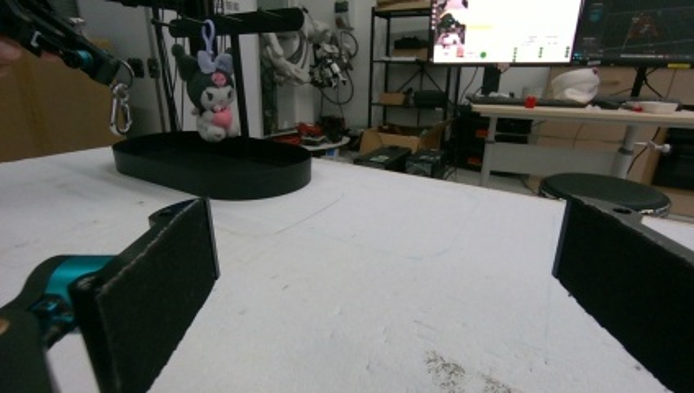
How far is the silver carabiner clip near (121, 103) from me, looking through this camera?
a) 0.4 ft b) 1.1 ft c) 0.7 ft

b)

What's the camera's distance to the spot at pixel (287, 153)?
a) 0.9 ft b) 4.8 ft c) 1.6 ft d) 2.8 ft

c)

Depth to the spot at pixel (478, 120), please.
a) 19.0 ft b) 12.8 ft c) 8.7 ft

c)

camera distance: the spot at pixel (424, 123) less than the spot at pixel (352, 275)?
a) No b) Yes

a)

